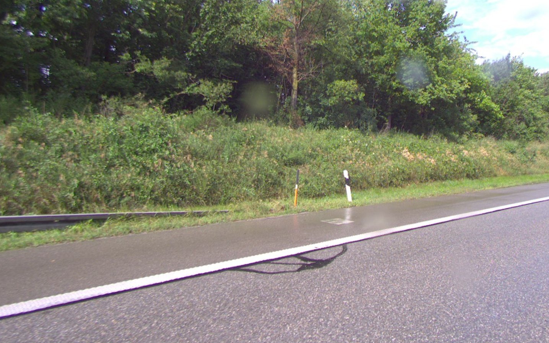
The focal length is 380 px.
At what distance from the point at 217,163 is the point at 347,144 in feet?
26.0

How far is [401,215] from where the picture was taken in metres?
9.08

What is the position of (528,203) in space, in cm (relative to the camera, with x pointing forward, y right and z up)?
(1129, 788, -97)

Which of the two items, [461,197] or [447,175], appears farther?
[447,175]

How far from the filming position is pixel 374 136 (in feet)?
68.8

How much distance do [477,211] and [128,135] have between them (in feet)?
33.7

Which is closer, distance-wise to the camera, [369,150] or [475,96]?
[369,150]

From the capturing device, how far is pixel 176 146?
1261 cm

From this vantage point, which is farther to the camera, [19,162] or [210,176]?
[210,176]

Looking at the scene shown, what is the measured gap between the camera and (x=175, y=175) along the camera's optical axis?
11.5 m

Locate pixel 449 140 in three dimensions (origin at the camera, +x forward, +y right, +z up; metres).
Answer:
(26.87, 12.84, 2.14)

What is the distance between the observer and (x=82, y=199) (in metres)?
9.91

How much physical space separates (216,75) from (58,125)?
474 inches

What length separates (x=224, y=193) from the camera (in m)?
12.2

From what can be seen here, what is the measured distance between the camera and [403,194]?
1340 centimetres

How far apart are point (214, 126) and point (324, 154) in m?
4.95

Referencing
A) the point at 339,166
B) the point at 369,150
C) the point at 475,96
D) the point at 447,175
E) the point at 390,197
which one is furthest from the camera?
the point at 475,96

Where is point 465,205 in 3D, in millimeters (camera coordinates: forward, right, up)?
(10721, 5559, -957)

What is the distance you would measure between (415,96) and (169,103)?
51.7 feet

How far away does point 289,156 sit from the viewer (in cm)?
1493

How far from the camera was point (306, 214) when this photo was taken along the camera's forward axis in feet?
33.7

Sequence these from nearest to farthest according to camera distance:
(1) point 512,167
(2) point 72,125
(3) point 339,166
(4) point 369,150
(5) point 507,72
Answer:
(2) point 72,125
(3) point 339,166
(4) point 369,150
(1) point 512,167
(5) point 507,72

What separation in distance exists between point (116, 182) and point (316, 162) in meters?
8.03
